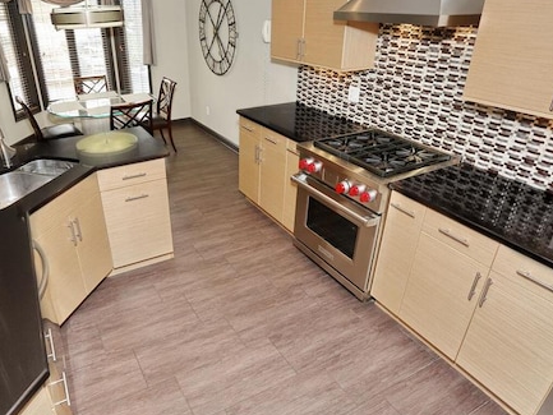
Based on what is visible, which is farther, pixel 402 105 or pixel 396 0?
pixel 402 105

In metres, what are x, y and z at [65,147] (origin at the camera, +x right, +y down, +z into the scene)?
(-1.53, -0.43, 2.62)

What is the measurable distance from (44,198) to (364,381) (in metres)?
2.02

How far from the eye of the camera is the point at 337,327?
8.45ft

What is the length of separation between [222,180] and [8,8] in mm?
3675

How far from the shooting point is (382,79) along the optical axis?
297 cm

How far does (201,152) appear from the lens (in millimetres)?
5179

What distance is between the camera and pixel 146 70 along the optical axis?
19.8 ft

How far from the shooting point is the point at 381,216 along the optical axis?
2.45 metres

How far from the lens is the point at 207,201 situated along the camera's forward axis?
13.0 ft

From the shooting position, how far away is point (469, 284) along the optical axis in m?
2.11

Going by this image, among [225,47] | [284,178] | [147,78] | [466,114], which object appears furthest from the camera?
[147,78]

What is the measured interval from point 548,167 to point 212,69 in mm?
4270

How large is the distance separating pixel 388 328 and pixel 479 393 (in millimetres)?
558

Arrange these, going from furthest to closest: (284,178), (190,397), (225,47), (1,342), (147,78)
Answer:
(147,78)
(225,47)
(284,178)
(190,397)
(1,342)

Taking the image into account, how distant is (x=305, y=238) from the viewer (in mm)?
3120

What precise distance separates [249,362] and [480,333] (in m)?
1.22

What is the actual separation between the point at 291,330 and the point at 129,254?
1324 mm

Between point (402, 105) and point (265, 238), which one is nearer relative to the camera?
point (402, 105)

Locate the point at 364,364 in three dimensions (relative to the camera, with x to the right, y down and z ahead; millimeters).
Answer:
(490, 904, 2334)

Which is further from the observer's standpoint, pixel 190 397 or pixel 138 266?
pixel 138 266

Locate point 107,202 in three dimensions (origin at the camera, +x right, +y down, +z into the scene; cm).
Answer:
(-118, -4, 257)

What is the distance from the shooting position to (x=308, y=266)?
313 cm
